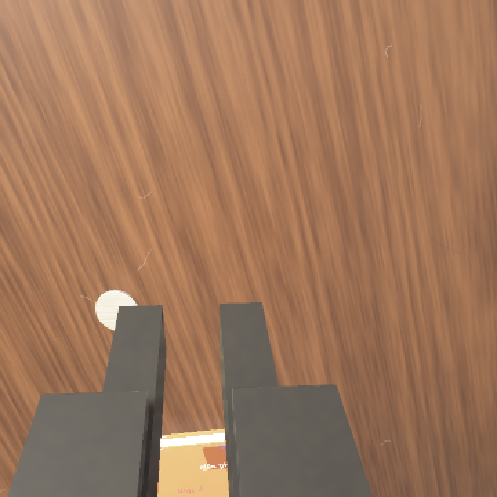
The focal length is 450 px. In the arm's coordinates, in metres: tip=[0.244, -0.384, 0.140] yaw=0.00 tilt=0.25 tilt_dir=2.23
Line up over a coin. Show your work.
Coin: at (111, 307)
Going straight down, the gripper lands at: (219, 234)
Error right in the image: about -0.052 m
Error up in the image: about -0.038 m
Image right, in the arm's axes = (cos(yaw), sin(yaw)) = (cos(0.00), sin(0.00)) = (1.000, 0.000)
Image up, in the arm's axes = (-sin(yaw), cos(yaw)) = (0.000, 1.000)
Move = error right * image right + error up * image up = -0.052 * (1.000, 0.000) + (-0.038) * (0.000, 1.000) = (-0.052, -0.038) m
New position = tip + move = (0.244, -0.384) + (-0.052, -0.038) = (0.192, -0.422) m
Distance to move = sqrt((-0.052)^2 + (-0.038)^2) = 0.064 m
Lined up to begin with (within 0.02 m)? 0.064 >= 0.02, so no
